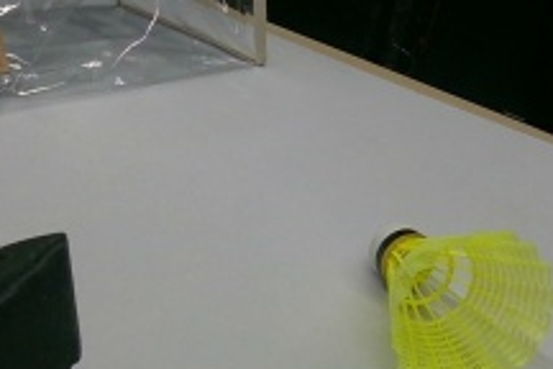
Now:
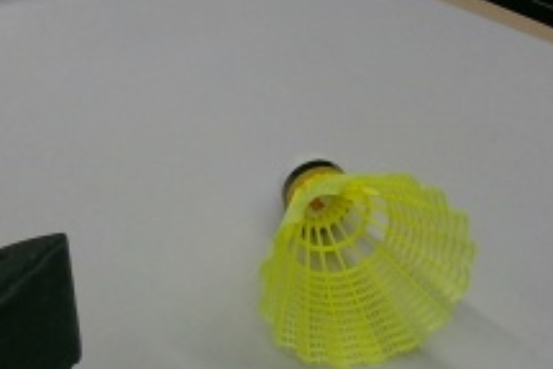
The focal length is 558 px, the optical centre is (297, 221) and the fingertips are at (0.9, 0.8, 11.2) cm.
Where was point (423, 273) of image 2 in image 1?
[507, 319]
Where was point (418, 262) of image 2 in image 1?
[501, 311]
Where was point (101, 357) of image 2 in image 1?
out of view
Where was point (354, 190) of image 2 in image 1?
[440, 253]
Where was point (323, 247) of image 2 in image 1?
[415, 301]
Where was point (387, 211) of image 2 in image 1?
[472, 269]
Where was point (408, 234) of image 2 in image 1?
[491, 288]
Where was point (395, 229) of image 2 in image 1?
[478, 284]
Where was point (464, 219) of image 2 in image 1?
[548, 270]
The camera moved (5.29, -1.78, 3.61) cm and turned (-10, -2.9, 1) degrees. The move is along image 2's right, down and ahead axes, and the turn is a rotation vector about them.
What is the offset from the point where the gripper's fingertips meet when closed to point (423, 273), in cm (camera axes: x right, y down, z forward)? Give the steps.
Match in image 1: (507, 319)
Lens distortion: small
Without the rotation = (507, 319) rotated by (10, 2.9, -1) degrees = (537, 218)
Disparity in x = 537 − 423 = 114 px
Pixels from centre = 537 − 297 = 240 px
Depth = (focal length × move right − pixels from centre × move ahead) ÷ disparity = (558 × 5.29 − 240 × 3.61) ÷ 114 = (2951.82 − 866.4) ÷ 114 = 2085.42 ÷ 114 = 18.3 cm
Right of the camera = (x − centre x) × depth ÷ focal length = (423 − 297) × 18.3 ÷ 558 = 4.1 cm
Down from the camera = (y − centre y) × depth ÷ focal length = (273 − 221) × 18.3 ÷ 558 = 1.7 cm
From the fingertips = (right, down, depth) − fingertips = (4.1, 1.7, 18.3) − (0.9, 0.8, 11.2) = (3.2, 0.9, 7.1) cm
Between the fingers? no
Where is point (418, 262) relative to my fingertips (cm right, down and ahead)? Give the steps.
Match in image 1: (501, 311)
Lens distortion: small
Without the rotation = (501, 311) rotated by (10, 2.9, -1) degrees = (532, 210)
Disparity in x = 532 − 418 = 114 px
Pixels from centre = 532 − 297 = 235 px
Depth = (focal length × move right − pixels from centre × move ahead) ÷ disparity = (558 × 5.29 − 235 × 3.61) ÷ 114 = (2951.82 − 848.35) ÷ 114 = 2103.47 ÷ 114 = 18.5 cm
Right of the camera = (x − centre x) × depth ÷ focal length = (418 − 297) × 18.5 ÷ 558 = 4.0 cm
Down from the camera = (y − centre y) × depth ÷ focal length = (262 − 221) × 18.5 ÷ 558 = 1.4 cm
From the fingertips = (right, down, depth) − fingertips = (4.0, 1.4, 18.5) − (0.9, 0.8, 11.2) = (3.1, 0.6, 7.3) cm
Between the fingers? no
